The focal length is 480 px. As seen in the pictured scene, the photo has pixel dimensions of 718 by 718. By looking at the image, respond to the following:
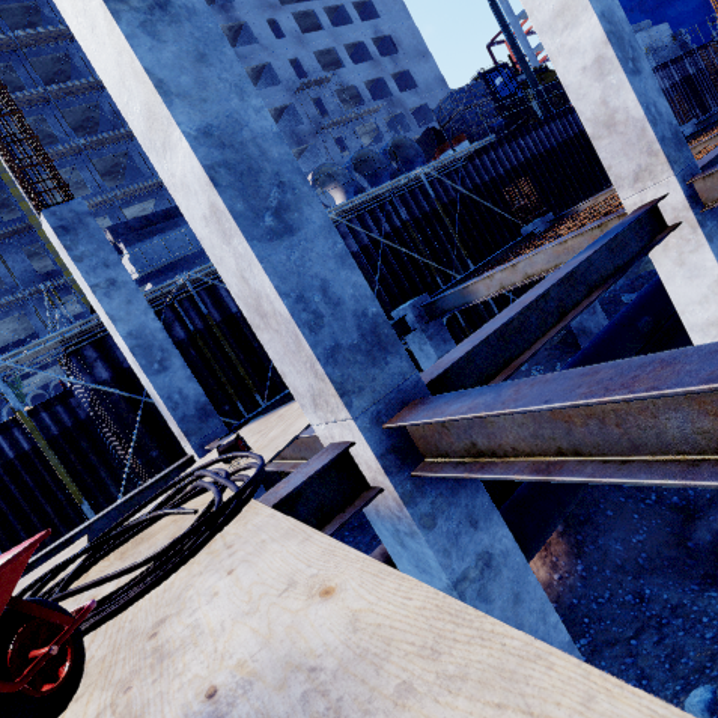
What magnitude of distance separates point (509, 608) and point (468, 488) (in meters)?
0.85

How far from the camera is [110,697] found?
144 cm

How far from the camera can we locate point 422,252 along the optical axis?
52.8 ft

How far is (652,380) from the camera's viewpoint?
1.72m

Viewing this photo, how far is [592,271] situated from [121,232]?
576 inches

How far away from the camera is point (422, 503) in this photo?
3.07 metres

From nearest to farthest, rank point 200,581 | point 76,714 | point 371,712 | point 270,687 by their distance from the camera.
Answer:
point 371,712 < point 270,687 < point 76,714 < point 200,581

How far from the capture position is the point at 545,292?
427cm

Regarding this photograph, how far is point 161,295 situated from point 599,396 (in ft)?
35.9

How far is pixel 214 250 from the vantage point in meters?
3.17

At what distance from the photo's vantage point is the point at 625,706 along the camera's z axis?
68cm

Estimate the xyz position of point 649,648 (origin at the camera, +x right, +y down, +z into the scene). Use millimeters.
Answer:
(3632, 3643, 6190)

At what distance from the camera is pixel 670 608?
6.60m

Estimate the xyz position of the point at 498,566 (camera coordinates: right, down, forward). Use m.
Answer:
(0.93, 1.41, 3.28)

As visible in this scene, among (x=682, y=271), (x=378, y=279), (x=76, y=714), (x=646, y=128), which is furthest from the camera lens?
(x=378, y=279)

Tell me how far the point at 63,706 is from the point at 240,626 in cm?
68

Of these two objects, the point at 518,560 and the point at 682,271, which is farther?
the point at 682,271

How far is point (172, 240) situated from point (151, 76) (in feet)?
45.2

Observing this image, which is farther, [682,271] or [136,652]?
[682,271]

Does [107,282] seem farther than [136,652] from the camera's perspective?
Yes

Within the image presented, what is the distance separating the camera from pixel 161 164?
10.2ft

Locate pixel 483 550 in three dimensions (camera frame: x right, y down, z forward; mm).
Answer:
(825, 1282, 3244)

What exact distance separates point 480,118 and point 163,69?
64.0ft
